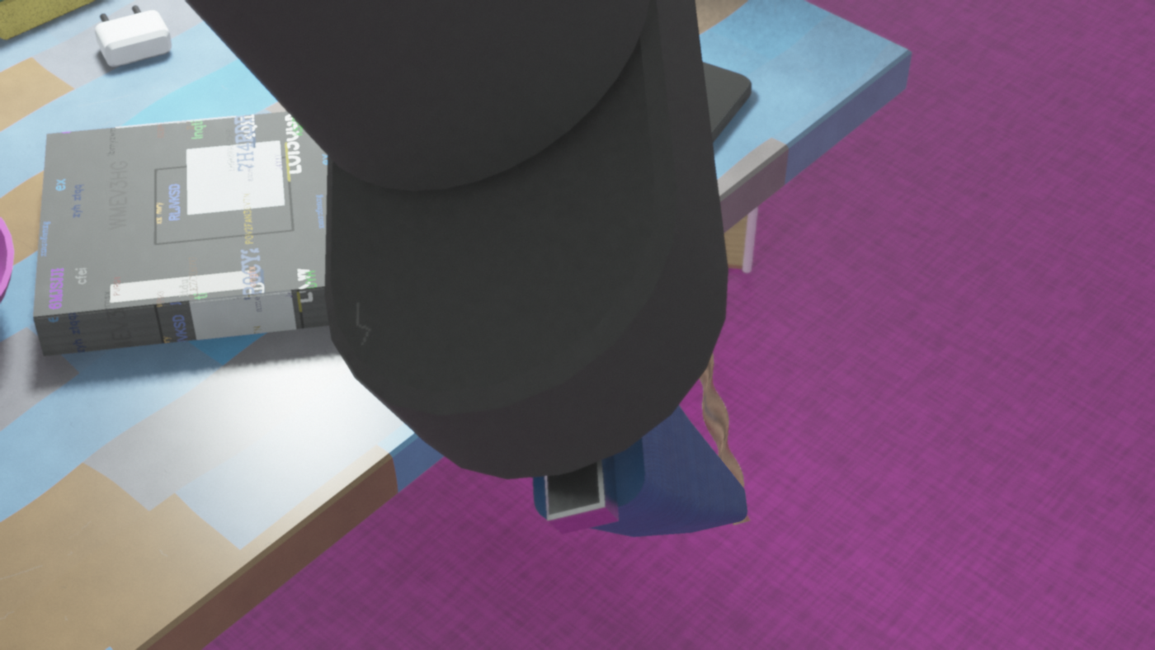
<question>What is the Euclidean distance between the book at x=180, y=233 and the surface at x=749, y=478?
A: 0.52 meters
B: 1.25 meters
C: 0.80 meters</question>
<answer>B</answer>
<question>From the camera, how far is the book at x=180, y=233?
A: 0.51 meters
B: 0.87 meters</question>
<answer>B</answer>
<question>What is the distance between the camera and the charger at x=133, y=37?
A: 0.63 meters
B: 1.61 meters
C: 1.00 meters</question>
<answer>C</answer>
<question>What depth does the camera see the surface at x=716, y=473 at?
A: 0.46 meters
B: 0.12 meters
C: 0.18 meters
D: 0.29 meters</question>
<answer>D</answer>
